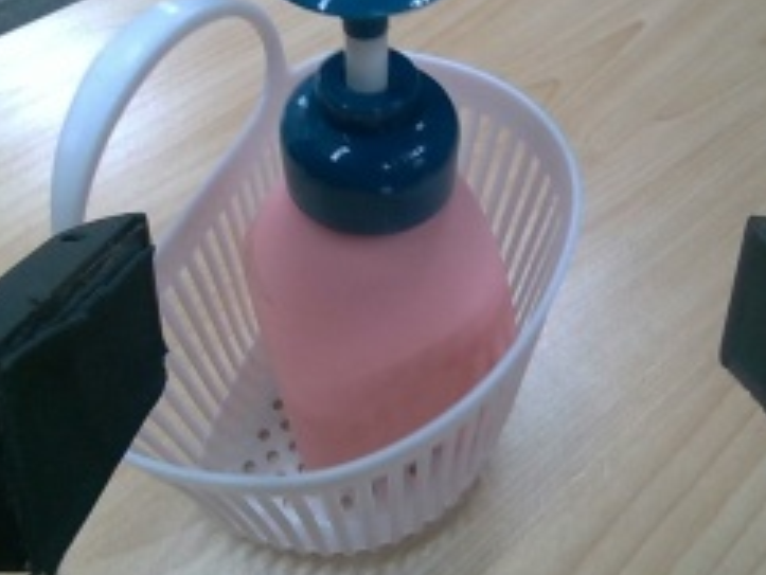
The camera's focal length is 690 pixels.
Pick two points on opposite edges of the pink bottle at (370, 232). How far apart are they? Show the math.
Actual span ≈ 5.7 cm
Endpoints: (247, 272), (474, 199)
Apparent span = √((474 - 247)² + (272 - 199)²) = 238 px
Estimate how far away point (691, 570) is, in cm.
21.6
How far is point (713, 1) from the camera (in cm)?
38.5
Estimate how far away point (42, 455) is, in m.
0.071
